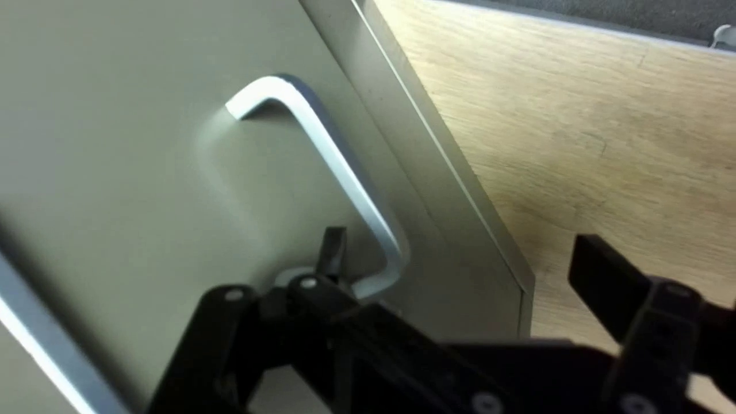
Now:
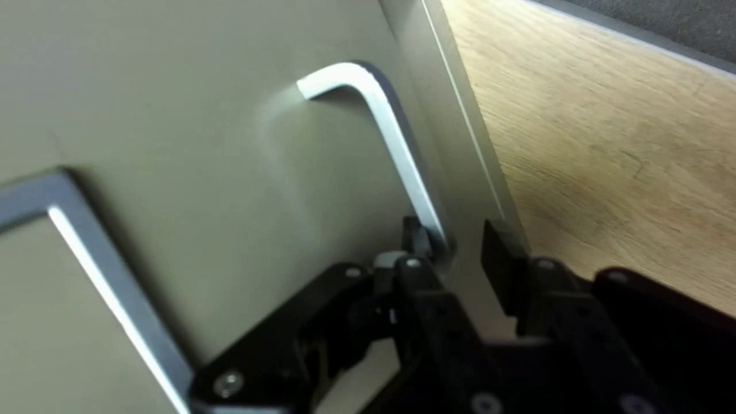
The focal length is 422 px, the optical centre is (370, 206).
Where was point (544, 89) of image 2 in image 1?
[498, 86]
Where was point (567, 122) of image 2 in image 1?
[525, 114]
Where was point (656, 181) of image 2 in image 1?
[623, 156]
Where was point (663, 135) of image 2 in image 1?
[619, 111]
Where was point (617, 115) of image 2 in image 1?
[571, 99]
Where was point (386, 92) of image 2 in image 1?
[312, 99]
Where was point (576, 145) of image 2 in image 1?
[539, 134]
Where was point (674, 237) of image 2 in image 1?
[653, 209]
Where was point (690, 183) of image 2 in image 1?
[656, 152]
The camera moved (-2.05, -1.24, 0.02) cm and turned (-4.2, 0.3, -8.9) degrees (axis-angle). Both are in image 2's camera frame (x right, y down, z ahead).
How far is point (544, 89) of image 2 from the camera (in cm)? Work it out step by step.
Match in image 1: (498, 86)
Lens distortion: small
With the camera's turn undone = (498, 86) rotated by (4.2, -0.3, 8.9) degrees = (518, 74)
Disparity in x = 518 − 544 = -26 px
Pixels from centre = 518 − 370 = 148 px
Depth = (focal length × move right − pixels from centre × move ahead) / disparity = (422 × (-2.05) − 148 × 0.02) / (-26) = (-865.1 − 2.96) / (-26) = -868.06 / (-26) = 33.4 cm
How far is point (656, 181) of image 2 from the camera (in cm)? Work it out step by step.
Match in image 1: (623, 156)
Lens distortion: small
With the camera's turn undone = (623, 156) rotated by (4.2, -0.3, 8.9) degrees = (629, 165)
Disparity in x = 629 − 656 = -27 px
Pixels from centre = 629 − 370 = 259 px
Depth = (focal length × move right − pixels from centre × move ahead) / disparity = (422 × (-2.05) − 259 × 0.02) / (-27) = (-865.1 − 5.18) / (-27) = -870.28 / (-27) = 32.2 cm
